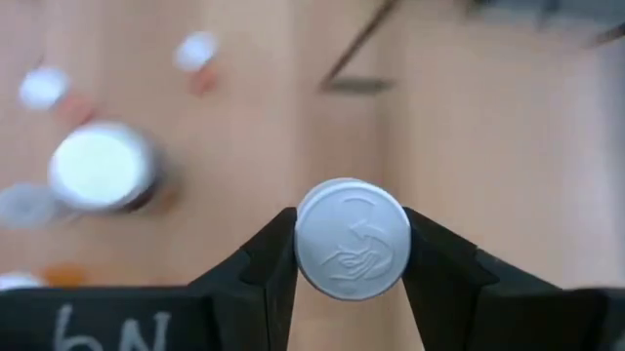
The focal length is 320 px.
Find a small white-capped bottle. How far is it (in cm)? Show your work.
Pixel: (352, 251)
Opposite edges: (353, 178), (353, 300)
Apparent span = 300 - 178 = 122 px
Actual span ≈ 3.5 cm
Depth = focal length × actual span / apparent span = 320 × 3.5 / 122 = 9.2 cm
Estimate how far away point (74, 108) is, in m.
0.28
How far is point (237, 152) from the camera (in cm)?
31.5
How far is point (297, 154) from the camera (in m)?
0.33
